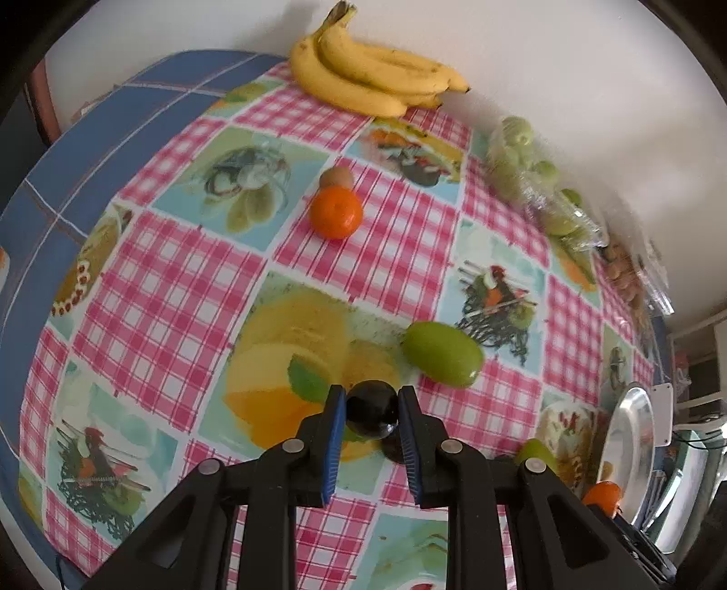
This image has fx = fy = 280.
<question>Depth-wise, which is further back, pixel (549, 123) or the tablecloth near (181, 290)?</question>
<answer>Pixel (549, 123)</answer>
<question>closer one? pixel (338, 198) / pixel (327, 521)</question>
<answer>Pixel (327, 521)</answer>
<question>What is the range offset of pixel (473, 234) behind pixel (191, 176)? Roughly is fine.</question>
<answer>Roughly 6 cm</answer>
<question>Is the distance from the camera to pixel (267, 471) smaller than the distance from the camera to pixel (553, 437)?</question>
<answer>Yes</answer>
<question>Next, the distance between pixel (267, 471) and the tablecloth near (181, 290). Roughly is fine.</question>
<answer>Roughly 14 cm</answer>
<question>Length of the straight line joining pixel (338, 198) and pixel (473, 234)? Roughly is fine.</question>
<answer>Roughly 13 cm</answer>
